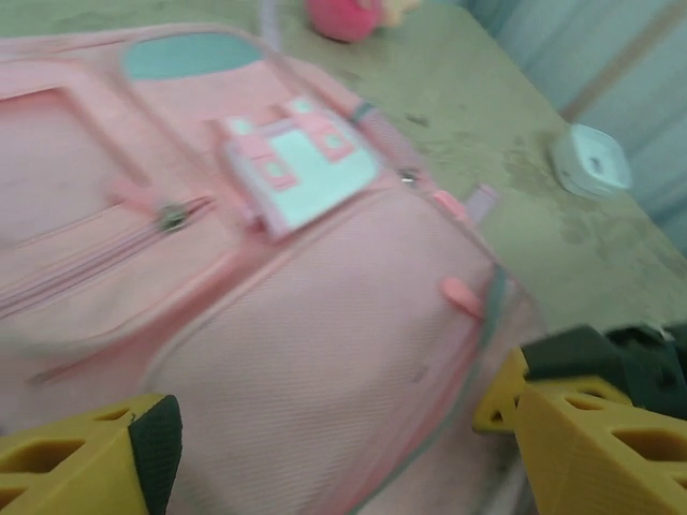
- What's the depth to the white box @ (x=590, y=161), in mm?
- 537 millimeters
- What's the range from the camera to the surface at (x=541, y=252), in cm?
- 45.0 centimeters
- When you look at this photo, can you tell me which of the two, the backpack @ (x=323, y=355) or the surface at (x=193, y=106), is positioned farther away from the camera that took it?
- the surface at (x=193, y=106)
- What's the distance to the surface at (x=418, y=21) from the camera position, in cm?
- 64.9 centimeters
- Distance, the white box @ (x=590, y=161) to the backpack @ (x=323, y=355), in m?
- 0.503 meters
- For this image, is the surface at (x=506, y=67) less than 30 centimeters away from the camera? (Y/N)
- N
